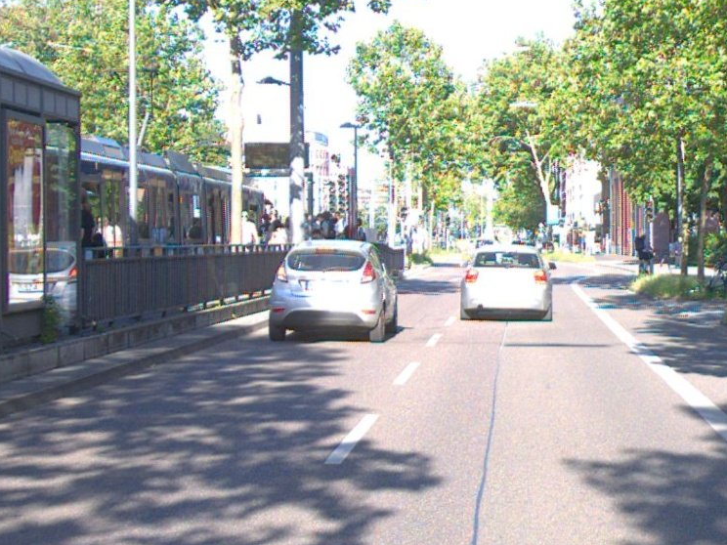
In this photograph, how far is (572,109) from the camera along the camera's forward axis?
50.0 meters

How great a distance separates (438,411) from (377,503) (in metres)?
4.97

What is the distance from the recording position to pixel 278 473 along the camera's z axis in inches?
416

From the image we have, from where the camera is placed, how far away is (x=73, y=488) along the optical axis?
390 inches

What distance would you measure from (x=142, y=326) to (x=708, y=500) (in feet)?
39.4

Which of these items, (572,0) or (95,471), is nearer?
(95,471)

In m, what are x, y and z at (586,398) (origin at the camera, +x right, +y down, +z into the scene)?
(2.19, 1.19, 15.45)

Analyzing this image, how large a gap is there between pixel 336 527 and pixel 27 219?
8.43 m

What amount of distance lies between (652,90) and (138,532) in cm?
4449

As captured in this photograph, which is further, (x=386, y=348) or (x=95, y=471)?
(x=386, y=348)

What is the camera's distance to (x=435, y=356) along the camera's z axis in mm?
20697

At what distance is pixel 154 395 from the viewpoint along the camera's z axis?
15551 millimetres

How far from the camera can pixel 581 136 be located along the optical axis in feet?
158

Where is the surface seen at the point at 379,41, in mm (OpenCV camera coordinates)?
(776, -10750, 77449)

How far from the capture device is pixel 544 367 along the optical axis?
62.7 feet

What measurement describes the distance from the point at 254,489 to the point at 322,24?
2338 cm

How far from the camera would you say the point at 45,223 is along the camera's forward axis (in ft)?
55.0

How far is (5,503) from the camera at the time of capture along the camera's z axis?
9.41 metres

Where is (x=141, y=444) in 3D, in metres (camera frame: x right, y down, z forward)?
(-1.61, 1.20, 11.88)

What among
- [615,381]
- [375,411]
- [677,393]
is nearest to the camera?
[375,411]

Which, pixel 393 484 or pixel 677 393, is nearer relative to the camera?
pixel 393 484

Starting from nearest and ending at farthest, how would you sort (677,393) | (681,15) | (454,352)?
(677,393) → (454,352) → (681,15)

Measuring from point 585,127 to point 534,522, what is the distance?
40263 mm
